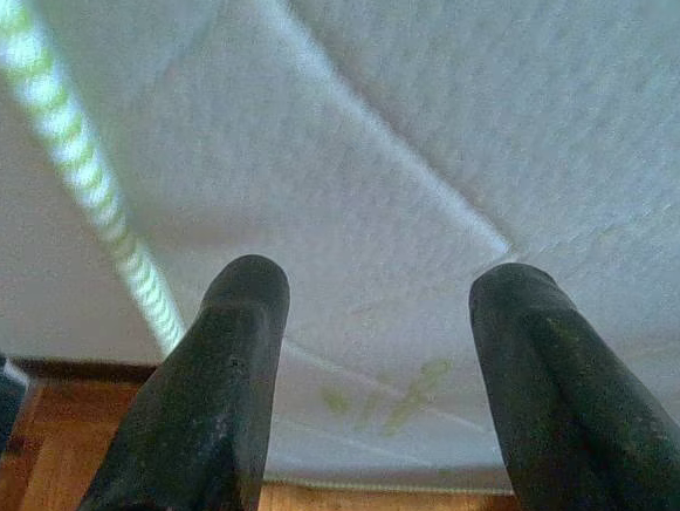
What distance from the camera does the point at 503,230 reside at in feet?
0.443

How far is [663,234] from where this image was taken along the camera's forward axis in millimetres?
133

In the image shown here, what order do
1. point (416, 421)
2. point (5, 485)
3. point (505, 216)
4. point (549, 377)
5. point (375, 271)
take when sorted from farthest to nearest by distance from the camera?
point (5, 485), point (416, 421), point (375, 271), point (505, 216), point (549, 377)

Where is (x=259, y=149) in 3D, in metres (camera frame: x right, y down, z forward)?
(-0.020, -0.026, 0.115)

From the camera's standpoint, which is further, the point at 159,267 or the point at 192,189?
the point at 159,267

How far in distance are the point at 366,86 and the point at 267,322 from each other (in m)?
0.053

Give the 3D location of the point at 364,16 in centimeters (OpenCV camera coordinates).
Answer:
(0.4, -4.4, 8.6)

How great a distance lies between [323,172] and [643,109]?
72 millimetres

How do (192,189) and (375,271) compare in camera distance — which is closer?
(192,189)

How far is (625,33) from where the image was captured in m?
0.085

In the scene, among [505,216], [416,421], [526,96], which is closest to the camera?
[526,96]

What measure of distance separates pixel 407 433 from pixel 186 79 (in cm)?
31.1

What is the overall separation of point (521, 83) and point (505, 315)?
47 millimetres

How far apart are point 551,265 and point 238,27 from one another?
114 mm

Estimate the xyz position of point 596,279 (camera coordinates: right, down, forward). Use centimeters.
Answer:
(8.5, 0.8, 15.4)

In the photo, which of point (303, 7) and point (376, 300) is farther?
point (376, 300)

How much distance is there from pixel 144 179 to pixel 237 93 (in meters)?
0.043

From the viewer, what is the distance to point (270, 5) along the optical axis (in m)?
0.088

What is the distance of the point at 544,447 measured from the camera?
0.219ft

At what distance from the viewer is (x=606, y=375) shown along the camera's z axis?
0.062 m

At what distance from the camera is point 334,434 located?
0.359 meters

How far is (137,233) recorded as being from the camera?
14.8 cm

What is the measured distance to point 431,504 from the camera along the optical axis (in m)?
0.642
